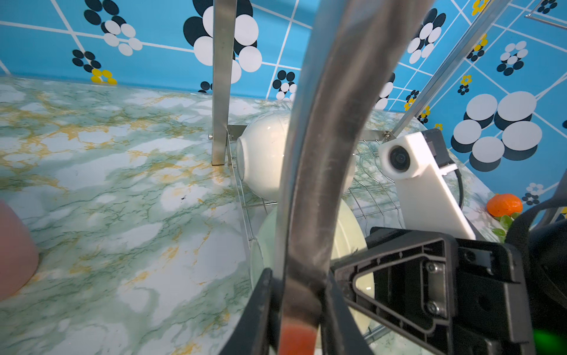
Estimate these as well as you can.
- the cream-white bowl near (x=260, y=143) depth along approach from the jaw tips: 6.0 inches
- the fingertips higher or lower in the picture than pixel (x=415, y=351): Higher
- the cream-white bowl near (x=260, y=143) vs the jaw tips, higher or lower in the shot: Higher
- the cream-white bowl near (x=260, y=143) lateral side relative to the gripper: Left
